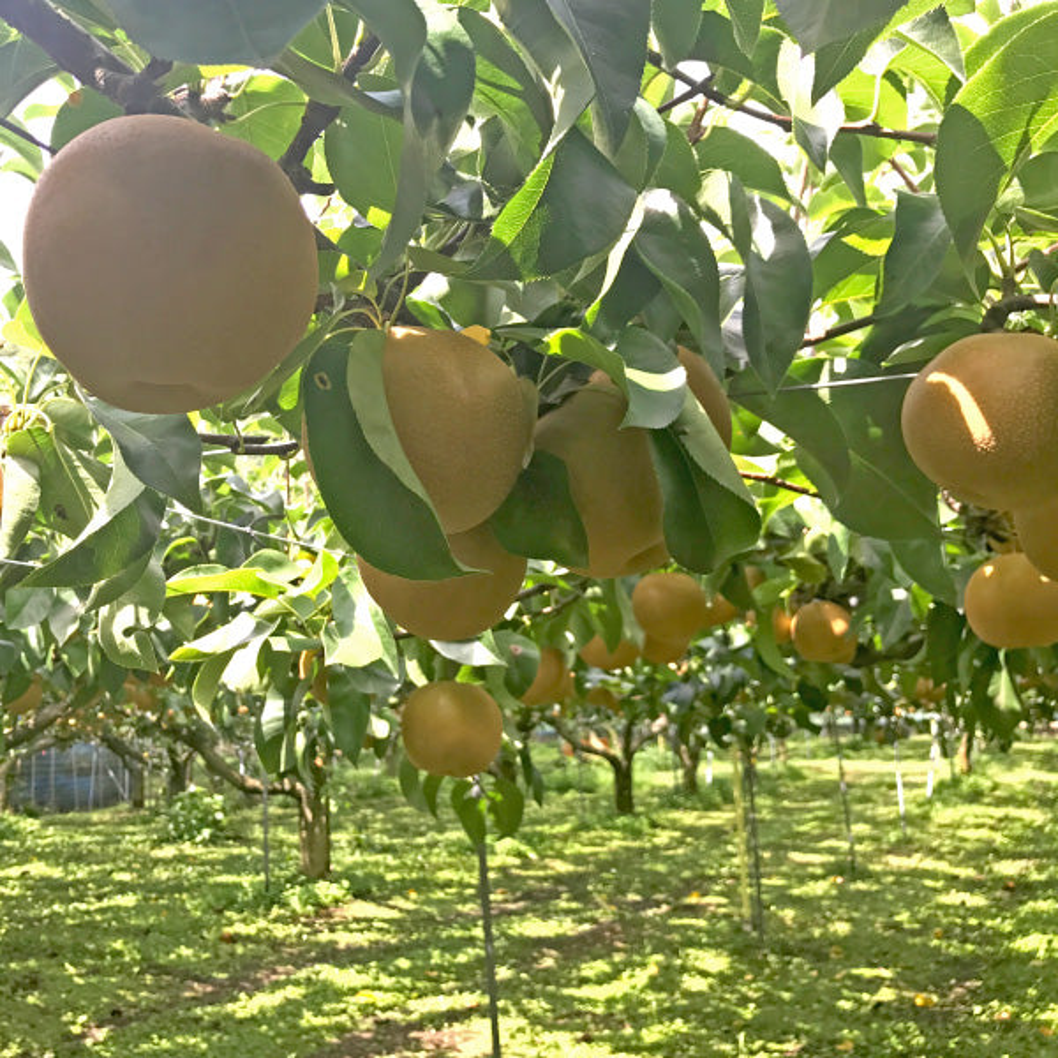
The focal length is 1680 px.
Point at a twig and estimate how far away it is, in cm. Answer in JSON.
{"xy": [782, 119], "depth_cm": 126.7}
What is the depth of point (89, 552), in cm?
116.3
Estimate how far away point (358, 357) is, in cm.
111.6
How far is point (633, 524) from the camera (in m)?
1.194
